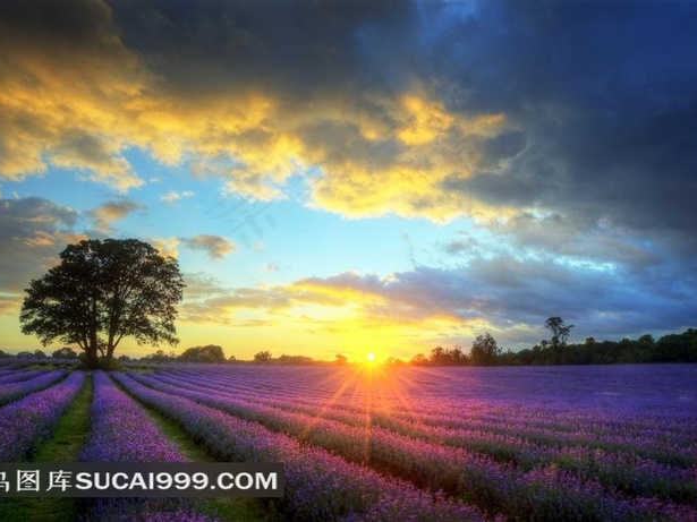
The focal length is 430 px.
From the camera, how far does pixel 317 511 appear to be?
402 centimetres

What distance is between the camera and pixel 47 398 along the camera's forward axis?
11.9 meters

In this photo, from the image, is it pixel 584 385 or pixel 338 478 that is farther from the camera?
pixel 584 385

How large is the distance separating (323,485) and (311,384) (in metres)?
24.6

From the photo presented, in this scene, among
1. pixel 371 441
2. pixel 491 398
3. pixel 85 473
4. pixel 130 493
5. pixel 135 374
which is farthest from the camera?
pixel 135 374

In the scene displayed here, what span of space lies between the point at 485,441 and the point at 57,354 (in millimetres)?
75174

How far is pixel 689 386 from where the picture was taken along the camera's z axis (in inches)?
866

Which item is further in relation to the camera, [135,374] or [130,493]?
[135,374]

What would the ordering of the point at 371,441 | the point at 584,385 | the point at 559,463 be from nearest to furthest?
the point at 559,463 → the point at 371,441 → the point at 584,385

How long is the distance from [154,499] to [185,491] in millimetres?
560

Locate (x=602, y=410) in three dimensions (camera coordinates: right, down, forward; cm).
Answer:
(777, 459, 1320)

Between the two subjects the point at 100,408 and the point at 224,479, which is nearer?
the point at 224,479

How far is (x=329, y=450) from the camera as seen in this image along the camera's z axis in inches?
288

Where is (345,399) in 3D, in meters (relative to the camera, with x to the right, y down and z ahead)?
(-0.14, 5.36, 16.51)

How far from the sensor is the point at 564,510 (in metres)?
4.04

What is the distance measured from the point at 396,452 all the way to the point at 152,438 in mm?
3784

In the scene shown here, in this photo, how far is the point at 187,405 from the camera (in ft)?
39.0

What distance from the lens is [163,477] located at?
449 cm

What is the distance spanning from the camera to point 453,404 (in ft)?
49.5

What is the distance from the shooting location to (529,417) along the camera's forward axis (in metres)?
11.5

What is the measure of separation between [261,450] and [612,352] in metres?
57.5

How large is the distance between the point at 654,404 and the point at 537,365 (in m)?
45.0

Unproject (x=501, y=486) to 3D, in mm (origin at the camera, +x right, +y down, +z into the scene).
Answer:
(1660, 2453, 4664)
